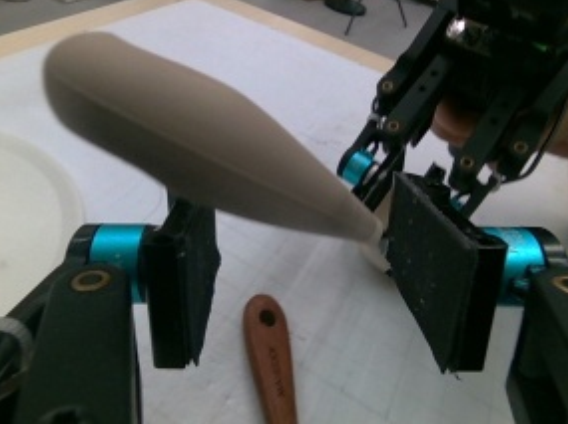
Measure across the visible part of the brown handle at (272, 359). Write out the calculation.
True size ≈ 1.9 cm
Opposite edges: (251, 362), (289, 357)
Apparent size = √((289 - 251)² + (362 - 357)²) = 38 px
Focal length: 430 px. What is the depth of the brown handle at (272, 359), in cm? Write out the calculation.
Distance = focal length · true size / apparent size = 430 · 1.9 / 38 = 21.5 cm
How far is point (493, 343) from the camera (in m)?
0.260
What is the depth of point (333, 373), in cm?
22.7
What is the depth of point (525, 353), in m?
0.070
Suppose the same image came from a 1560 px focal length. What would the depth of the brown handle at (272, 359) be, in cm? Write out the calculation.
Distance = focal length · true size / apparent size = 1560 · 1.9 / 38 = 78.0 cm
